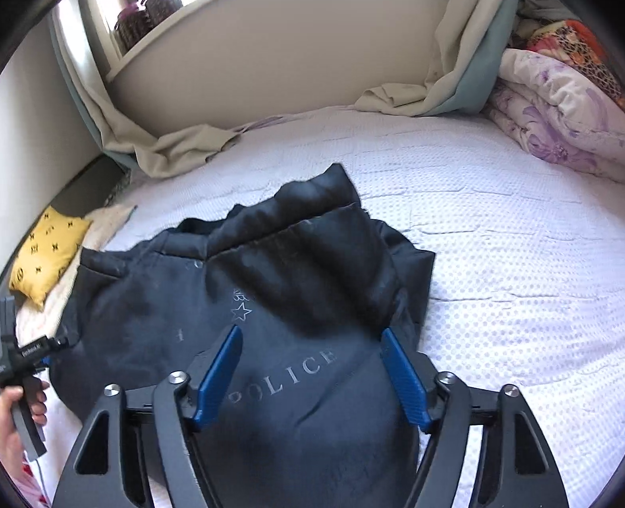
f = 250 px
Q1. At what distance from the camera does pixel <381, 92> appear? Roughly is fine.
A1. About 53 cm.

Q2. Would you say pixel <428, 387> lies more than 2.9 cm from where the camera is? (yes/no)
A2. Yes.

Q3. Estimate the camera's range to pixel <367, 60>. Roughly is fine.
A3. About 52 cm.

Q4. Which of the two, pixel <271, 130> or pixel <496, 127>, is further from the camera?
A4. Pixel <271, 130>.

